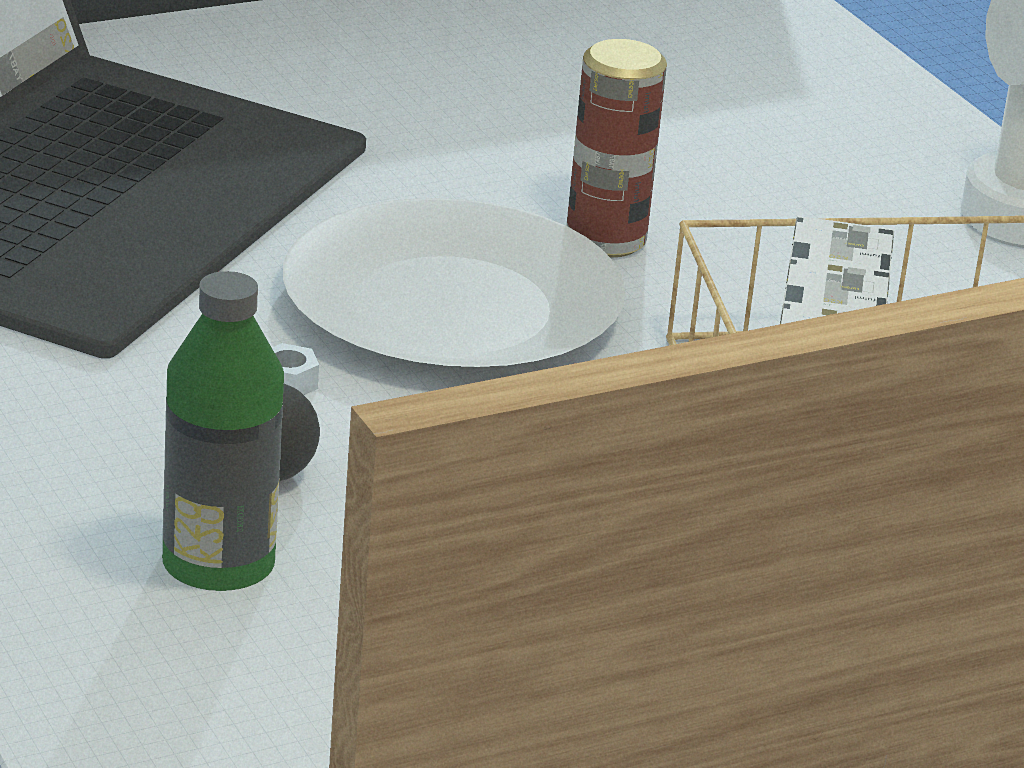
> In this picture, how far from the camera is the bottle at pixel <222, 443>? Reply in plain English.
I'd say 1.6m.
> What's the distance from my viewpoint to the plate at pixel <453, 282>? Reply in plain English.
It's 2.0m away.
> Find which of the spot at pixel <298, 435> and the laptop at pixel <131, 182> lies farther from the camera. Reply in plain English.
The laptop at pixel <131, 182> is farther.
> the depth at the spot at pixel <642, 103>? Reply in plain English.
Roughly 2.0m from the viewpoint.
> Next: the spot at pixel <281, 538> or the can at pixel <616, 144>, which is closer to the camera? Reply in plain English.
The spot at pixel <281, 538> is closest.
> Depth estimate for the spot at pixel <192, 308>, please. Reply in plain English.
1.9m, roughly.
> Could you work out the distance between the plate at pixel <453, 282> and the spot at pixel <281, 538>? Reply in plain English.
About 0.3m, straight-line.
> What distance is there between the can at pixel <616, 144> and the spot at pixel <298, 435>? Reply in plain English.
Straight line: 0.4m.
